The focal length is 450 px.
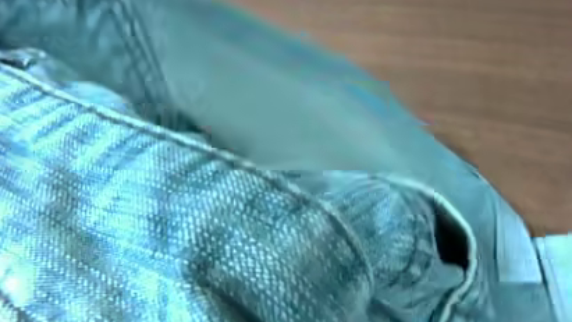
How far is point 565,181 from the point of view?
39.1cm

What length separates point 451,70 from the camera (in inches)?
18.60

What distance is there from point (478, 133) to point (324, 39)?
0.22m

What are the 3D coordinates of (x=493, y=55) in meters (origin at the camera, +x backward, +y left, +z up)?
(-0.463, -0.217, 0.110)

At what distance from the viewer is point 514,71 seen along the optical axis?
1.468 feet

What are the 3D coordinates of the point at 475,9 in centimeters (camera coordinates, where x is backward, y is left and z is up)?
(-49.1, -21.1, 16.8)

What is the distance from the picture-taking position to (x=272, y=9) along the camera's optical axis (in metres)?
0.60

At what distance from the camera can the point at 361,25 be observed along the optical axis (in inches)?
21.13

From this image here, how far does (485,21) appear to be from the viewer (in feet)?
1.58

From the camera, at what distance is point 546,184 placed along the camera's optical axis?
1.299 feet

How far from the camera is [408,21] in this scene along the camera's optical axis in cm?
51.6

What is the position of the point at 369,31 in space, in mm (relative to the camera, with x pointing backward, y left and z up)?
(-530, -99, 153)

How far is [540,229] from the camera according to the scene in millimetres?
381
